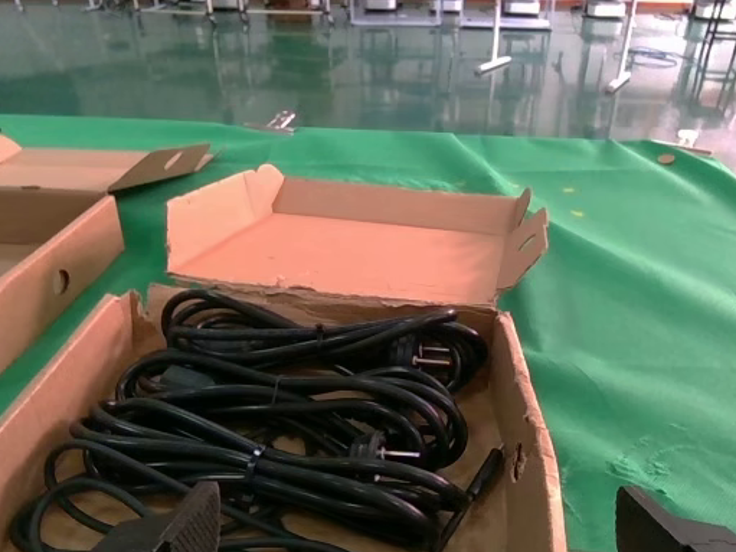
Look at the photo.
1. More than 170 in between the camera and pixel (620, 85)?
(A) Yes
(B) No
(B) No
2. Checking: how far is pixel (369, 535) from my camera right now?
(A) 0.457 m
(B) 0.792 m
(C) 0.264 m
(C) 0.264 m
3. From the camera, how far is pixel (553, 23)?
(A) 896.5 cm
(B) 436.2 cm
(B) 436.2 cm
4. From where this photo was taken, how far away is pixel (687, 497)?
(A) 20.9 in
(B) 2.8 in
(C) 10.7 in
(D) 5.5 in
(C) 10.7 in
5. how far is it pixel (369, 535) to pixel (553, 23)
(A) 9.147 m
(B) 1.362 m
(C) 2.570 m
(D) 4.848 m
(D) 4.848 m
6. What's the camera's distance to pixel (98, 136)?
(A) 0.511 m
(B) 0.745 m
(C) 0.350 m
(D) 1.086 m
(B) 0.745 m
